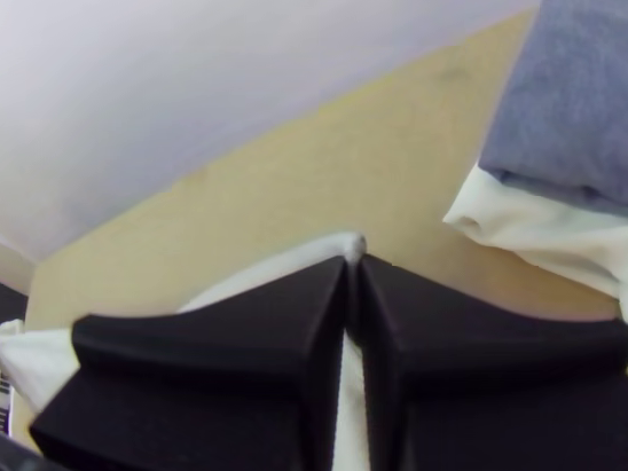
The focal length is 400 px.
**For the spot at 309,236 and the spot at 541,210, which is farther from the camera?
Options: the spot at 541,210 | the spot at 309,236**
the spot at 309,236

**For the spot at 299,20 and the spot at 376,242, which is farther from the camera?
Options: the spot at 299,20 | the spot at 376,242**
the spot at 299,20

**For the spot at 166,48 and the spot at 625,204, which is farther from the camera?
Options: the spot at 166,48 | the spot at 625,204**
the spot at 166,48

